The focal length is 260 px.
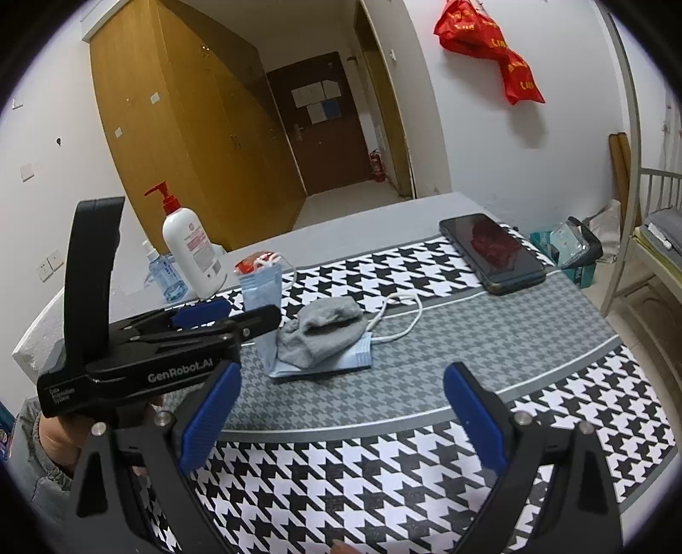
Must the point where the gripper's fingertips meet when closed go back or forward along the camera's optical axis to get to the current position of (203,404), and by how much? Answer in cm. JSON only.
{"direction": "back", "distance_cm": 5.1}

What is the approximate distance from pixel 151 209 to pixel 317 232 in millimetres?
1480

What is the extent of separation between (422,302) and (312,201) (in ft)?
11.535

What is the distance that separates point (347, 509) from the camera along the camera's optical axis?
0.118m

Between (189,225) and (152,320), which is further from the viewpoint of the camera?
(189,225)

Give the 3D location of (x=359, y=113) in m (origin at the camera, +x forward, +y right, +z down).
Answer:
(3.034, 0.244, -2.452)

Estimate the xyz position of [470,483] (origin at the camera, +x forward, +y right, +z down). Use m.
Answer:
(0.109, 0.077, 0.115)

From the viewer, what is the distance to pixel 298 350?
217 mm

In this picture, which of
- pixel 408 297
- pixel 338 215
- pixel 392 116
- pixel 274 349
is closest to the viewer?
pixel 274 349

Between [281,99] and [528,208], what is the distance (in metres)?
3.385

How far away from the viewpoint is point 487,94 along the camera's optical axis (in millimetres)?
828

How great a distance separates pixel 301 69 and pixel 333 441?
4027 millimetres

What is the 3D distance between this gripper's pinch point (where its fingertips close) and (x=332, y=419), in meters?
0.075

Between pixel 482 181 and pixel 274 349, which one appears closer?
pixel 274 349

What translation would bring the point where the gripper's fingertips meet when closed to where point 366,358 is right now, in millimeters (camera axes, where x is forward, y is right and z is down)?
(73, 19, 18)

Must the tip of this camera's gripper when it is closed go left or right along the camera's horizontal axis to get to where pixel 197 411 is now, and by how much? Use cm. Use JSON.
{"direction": "left", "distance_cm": 5.1}

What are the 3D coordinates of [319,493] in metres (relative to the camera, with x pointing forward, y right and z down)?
(0.130, -0.014, 0.130)

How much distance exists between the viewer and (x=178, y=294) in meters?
0.427

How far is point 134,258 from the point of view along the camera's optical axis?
1261mm

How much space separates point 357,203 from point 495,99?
2142mm

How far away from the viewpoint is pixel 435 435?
0.472ft

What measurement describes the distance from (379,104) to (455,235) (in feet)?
8.470

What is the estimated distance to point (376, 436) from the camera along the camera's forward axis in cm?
15.6

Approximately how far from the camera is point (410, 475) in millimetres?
127

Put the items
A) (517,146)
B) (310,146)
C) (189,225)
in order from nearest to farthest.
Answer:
(189,225) → (517,146) → (310,146)

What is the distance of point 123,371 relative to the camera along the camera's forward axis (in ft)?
0.265
